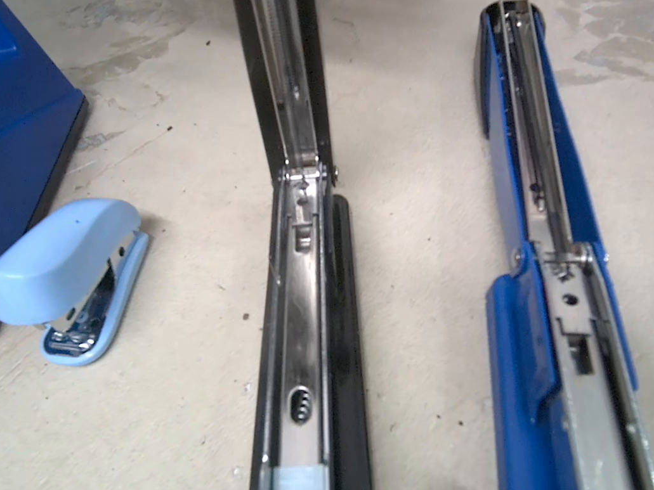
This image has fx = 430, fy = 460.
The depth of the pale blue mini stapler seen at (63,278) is 14.1 cm.
